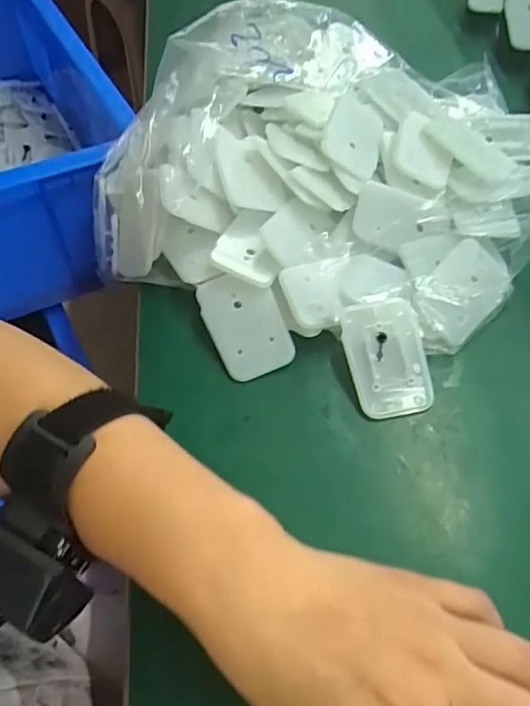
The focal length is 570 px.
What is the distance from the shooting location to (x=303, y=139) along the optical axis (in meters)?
0.402

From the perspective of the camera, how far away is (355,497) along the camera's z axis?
29.7 cm

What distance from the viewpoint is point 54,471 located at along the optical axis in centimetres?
23.2

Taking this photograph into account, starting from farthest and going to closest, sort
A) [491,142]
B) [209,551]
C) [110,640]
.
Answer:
[491,142]
[110,640]
[209,551]

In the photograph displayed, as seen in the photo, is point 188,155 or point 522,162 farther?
point 522,162

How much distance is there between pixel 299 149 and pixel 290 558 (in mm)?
283

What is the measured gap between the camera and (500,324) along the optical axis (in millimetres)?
346

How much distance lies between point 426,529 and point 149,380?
18.4 centimetres

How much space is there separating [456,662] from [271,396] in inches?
6.72

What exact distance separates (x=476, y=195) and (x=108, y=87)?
30.6 cm

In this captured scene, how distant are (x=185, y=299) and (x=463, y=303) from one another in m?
0.170

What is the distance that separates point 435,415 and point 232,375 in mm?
120

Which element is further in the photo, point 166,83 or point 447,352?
point 166,83

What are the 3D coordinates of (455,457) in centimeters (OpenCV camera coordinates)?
(10.3, 5.7, 30.7)

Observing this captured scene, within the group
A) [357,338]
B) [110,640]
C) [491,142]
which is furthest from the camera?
[491,142]

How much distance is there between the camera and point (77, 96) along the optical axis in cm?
58.3

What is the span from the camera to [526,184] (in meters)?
0.386

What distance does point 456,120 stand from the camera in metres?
0.416

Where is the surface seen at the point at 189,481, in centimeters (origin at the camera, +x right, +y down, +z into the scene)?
(-3.0, 5.2, 22.8)

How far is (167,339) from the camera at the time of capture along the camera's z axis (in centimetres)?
36.4

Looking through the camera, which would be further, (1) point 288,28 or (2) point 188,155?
(1) point 288,28

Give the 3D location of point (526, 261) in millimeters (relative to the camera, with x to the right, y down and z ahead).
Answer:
(161, -56, 354)

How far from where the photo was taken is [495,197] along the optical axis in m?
0.379
